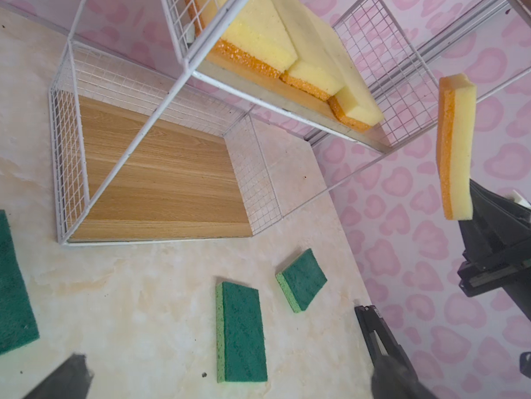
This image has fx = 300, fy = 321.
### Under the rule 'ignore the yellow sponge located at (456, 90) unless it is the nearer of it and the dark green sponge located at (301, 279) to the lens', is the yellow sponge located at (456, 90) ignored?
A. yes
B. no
B. no

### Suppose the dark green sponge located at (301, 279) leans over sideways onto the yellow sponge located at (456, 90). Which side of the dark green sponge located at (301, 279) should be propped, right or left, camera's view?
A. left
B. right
B. right

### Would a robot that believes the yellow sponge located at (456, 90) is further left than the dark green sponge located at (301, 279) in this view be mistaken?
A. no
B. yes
B. yes

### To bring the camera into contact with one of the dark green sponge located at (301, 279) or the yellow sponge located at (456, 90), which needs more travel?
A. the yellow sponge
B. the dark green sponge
B. the dark green sponge

